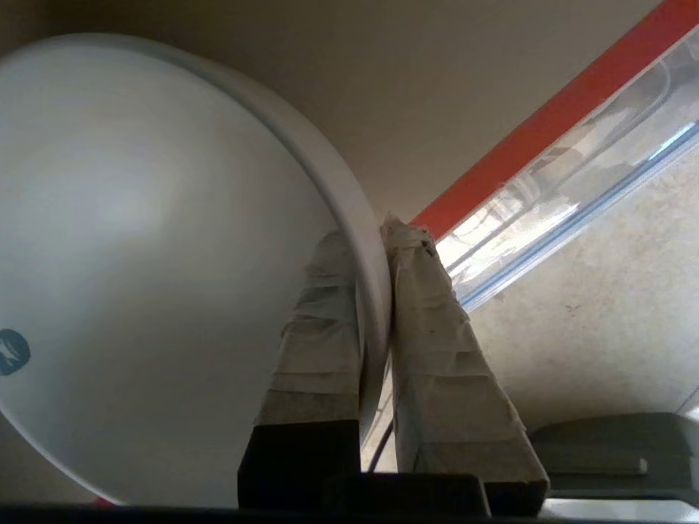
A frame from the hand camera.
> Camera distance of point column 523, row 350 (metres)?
0.651
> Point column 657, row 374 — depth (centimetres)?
61.0
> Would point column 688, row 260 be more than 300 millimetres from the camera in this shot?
Yes
